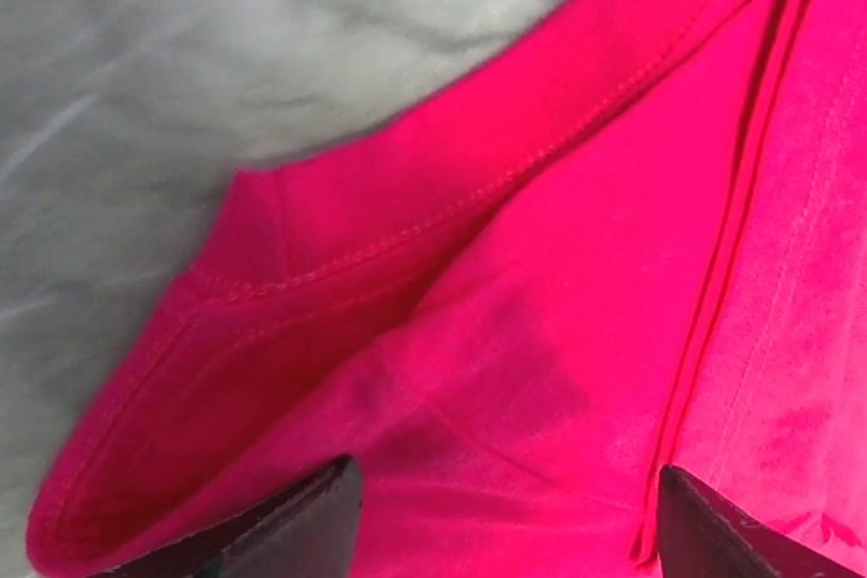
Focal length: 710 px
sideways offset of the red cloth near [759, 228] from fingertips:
Right: 6.3 centimeters
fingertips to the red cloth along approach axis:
6.5 centimeters
